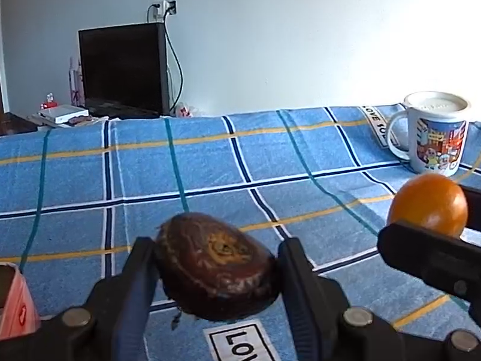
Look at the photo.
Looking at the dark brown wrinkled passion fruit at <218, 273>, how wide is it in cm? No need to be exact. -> 4 centimetres
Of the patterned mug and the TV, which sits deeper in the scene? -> the TV
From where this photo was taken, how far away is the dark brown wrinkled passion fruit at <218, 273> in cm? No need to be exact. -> 10 centimetres
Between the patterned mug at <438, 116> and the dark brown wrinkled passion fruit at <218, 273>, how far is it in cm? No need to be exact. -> 41 centimetres
